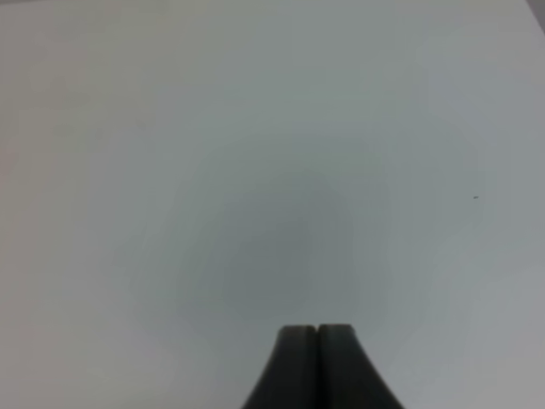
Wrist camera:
Kindly provide the distance between the point at (1, 185) and the point at (66, 235). [centimetres] Round it. Just the number.
8
Say the depth of the point at (284, 273). [centimetres] Round it. Just the number.
43
When you look at this photo, can you tell me which of the two, the point at (486, 53) or the point at (301, 179), is positioned farther away from the camera that took it?
point at (486, 53)
What distance is the point at (125, 4) from the camera at, in centimetres? Round it. Just the number.
68
need distance the point at (301, 179) to the point at (125, 4)
[centimetres] Round it. Just the number.
32
Distance from camera to the point at (490, 205): does it exceed 98 cm?
Nope.
Under 72 cm from the camera, the point at (1, 185)?
Yep.
Could you work out the distance between the point at (490, 205) and the point at (284, 273), in centimetres? Round it. Just the number.
16
